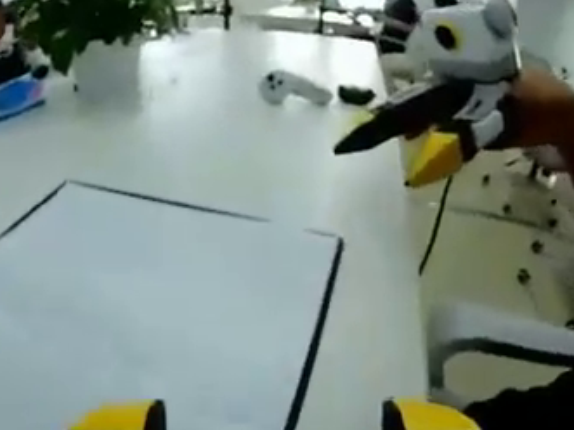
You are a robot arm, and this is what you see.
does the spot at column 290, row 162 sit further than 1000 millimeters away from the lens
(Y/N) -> N
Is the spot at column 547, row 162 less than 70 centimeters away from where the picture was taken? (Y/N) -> N
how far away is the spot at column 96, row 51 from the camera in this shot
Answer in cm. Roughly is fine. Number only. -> 56
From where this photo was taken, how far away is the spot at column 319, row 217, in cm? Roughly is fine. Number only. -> 35
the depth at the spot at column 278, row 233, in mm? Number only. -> 314
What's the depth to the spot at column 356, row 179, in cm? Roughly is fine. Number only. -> 42
